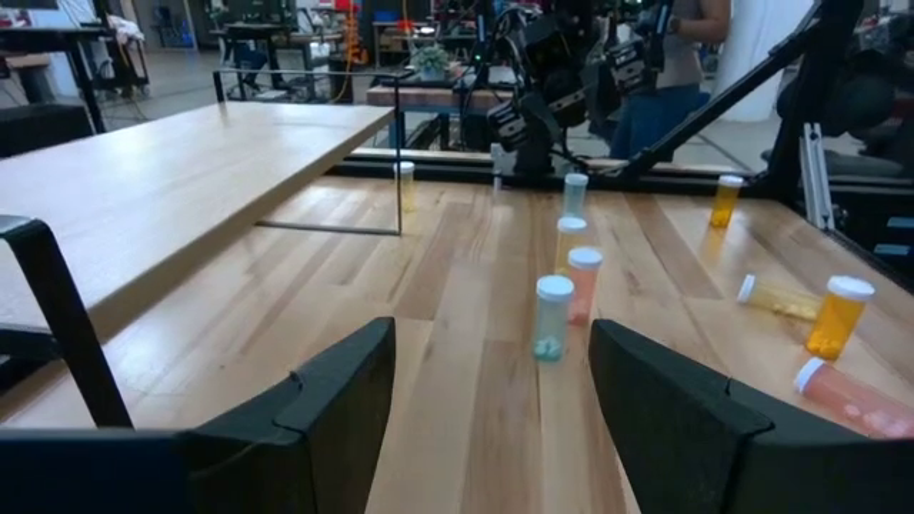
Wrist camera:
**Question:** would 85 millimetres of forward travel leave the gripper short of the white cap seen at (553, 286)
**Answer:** yes

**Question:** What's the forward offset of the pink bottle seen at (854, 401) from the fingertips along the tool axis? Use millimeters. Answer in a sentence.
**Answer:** In the gripper's forward direction, the gap from the tips to the pink bottle seen at (854, 401) measures 168 millimetres.

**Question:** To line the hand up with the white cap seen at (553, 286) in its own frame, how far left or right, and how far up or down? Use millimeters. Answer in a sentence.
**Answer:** The in-plane displacement from the gripper axis to the white cap seen at (553, 286) amounts to 56 millimetres right and 75 millimetres down.

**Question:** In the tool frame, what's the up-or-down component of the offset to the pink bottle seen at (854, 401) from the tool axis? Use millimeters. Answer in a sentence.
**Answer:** Viewed through the wrist-mounted camera, the pink bottle seen at (854, 401) is displaced vertically from the gripper's boresight by 144 millimetres down.

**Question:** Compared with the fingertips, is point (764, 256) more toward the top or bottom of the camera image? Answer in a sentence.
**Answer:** Point (764, 256) is nearer the top of the camera image than the fingertips.

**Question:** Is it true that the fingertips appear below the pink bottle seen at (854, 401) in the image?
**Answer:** No.

